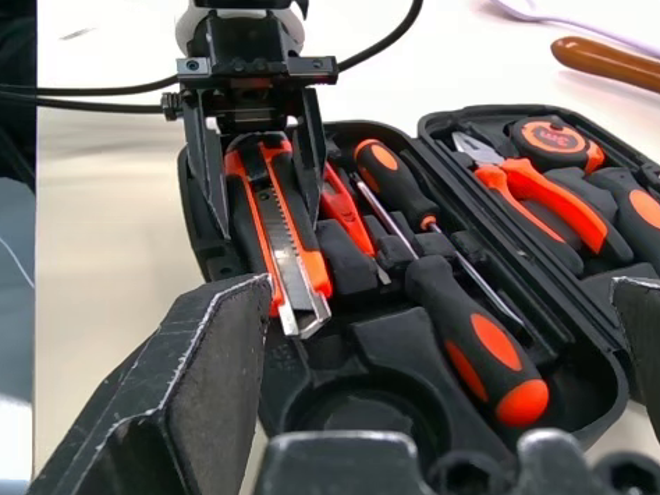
How far does the camera sit from the screwdriver handle @ (492, 363) (centimetres)? Just the number.
Answer: 21.3
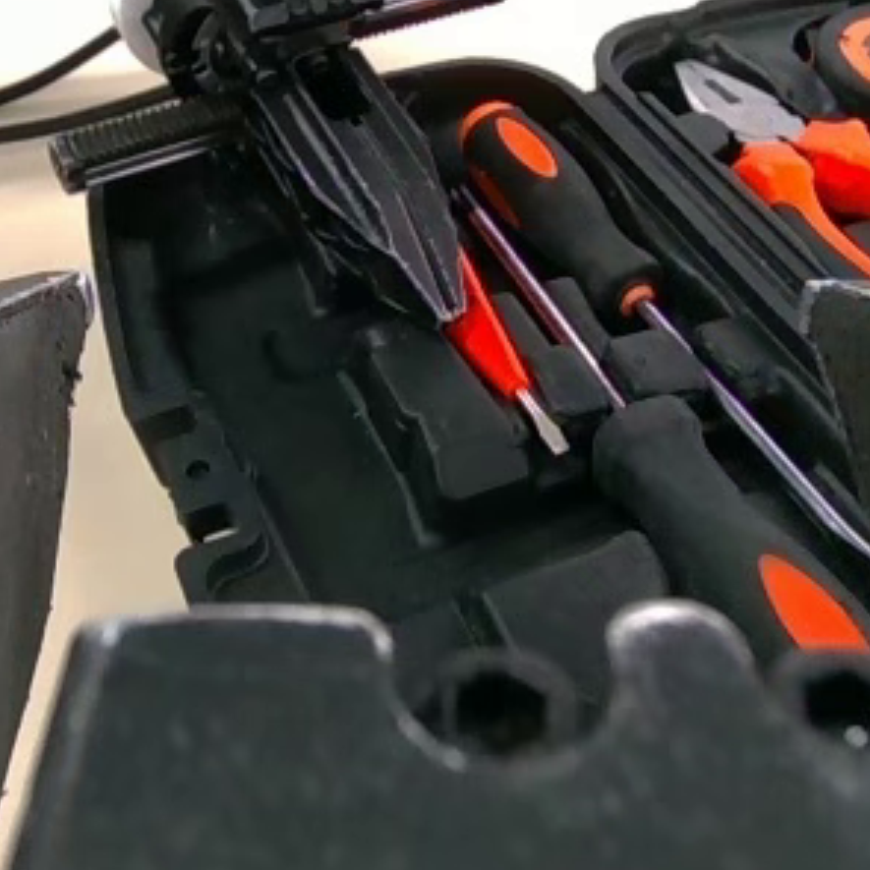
How far does the camera sit from the screwdriver handle @ (526, 178) (centimetres)? Just the number.
Answer: 30.4
